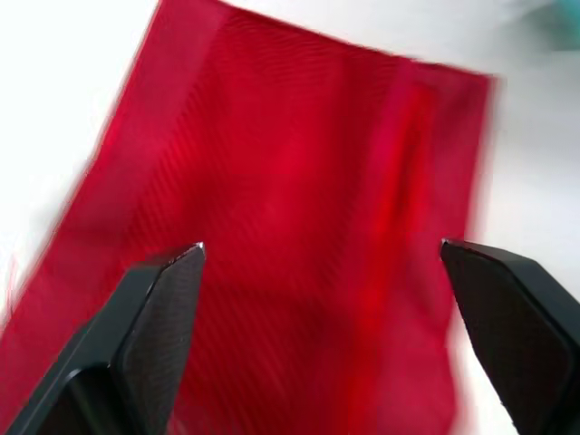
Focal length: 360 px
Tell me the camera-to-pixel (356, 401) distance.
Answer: roughly 13.1 cm
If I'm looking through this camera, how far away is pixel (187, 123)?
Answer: roughly 17.8 cm
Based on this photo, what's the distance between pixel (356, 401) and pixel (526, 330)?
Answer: roughly 8.2 cm
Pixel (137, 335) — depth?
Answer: roughly 6.0 cm
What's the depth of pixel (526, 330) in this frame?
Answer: roughly 6.6 cm
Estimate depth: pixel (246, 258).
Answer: roughly 15.0 cm
